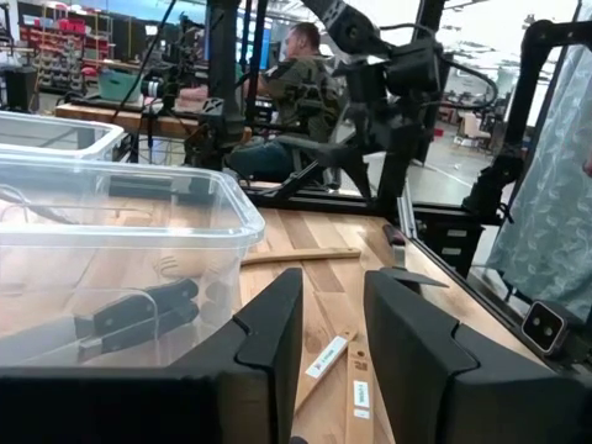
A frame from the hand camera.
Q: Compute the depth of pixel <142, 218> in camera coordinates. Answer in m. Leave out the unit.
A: 0.356
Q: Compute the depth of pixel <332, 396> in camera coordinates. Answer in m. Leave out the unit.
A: 0.369
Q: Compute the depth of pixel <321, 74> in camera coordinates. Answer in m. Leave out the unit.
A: 2.347
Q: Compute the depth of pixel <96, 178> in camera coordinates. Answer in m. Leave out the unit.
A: 0.342
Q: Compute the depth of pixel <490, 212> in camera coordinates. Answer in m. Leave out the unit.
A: 1.084
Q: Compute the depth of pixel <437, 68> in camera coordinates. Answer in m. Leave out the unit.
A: 0.563
